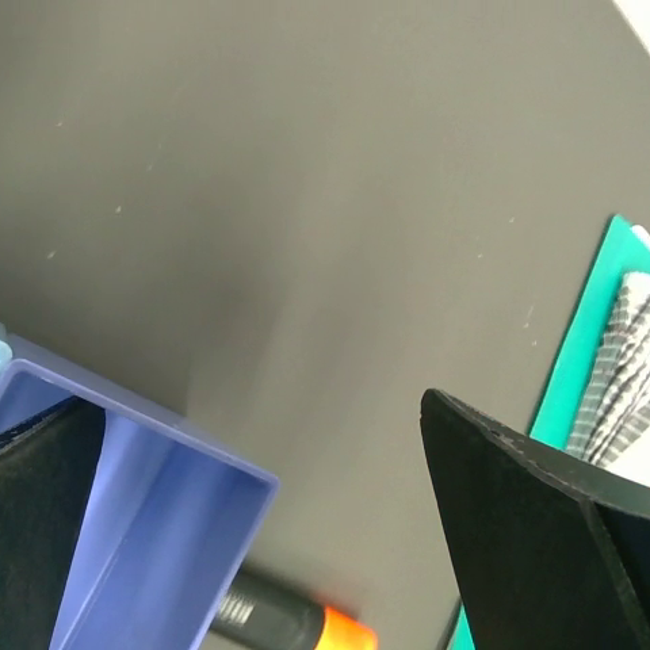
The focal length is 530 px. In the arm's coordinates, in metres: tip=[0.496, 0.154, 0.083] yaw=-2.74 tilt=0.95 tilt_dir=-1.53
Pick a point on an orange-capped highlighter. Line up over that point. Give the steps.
Orange-capped highlighter: pixel (264, 615)
Where the gripper would land: (193, 380)
Offset right in the picture ≈ 0.027 m
Offset up in the picture ≈ -0.092 m
Picture right, in the arm's axes = (cos(yaw), sin(yaw)) = (cos(-2.74), sin(-2.74)) = (-0.920, -0.391)
Picture up, in the arm's axes = (-sin(yaw), cos(yaw)) = (0.391, -0.920)
Move = offset right × picture right + offset up × picture up = 0.027 × (-0.920, -0.391) + (-0.092) × (0.391, -0.920) = (-0.061, 0.074) m
Goal = tip + move = (0.496, 0.154) + (-0.061, 0.074) = (0.435, 0.228) m
Length of the move = √((-0.061)² + 0.074²) = 0.096 m
Lined up already (within 0.02 m)? 0.096 ≥ 0.02, so no
